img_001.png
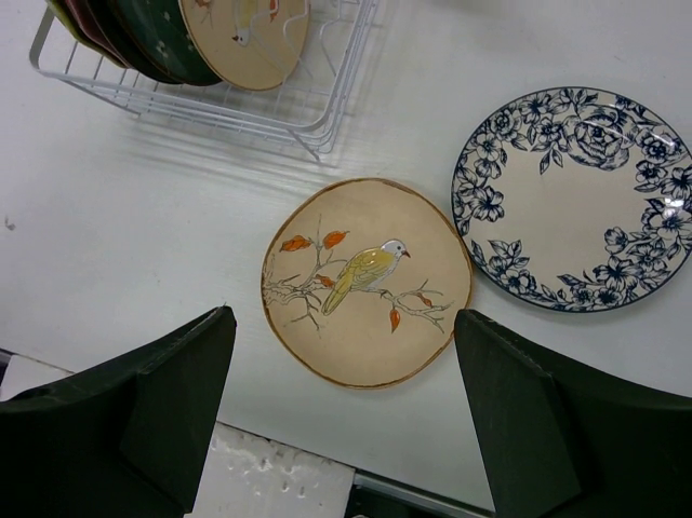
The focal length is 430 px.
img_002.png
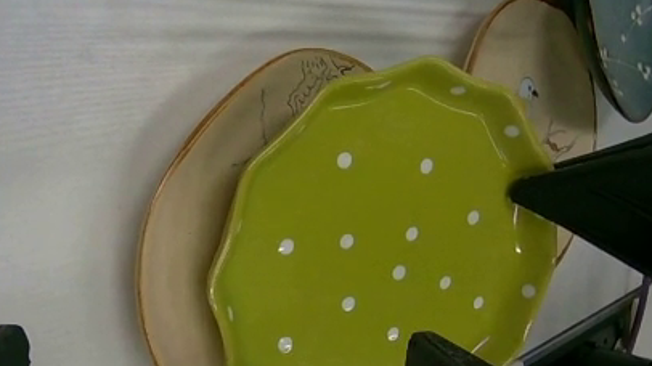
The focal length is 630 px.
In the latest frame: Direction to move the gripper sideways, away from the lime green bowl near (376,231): left.
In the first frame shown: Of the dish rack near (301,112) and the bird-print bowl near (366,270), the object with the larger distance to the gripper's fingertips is the dish rack.
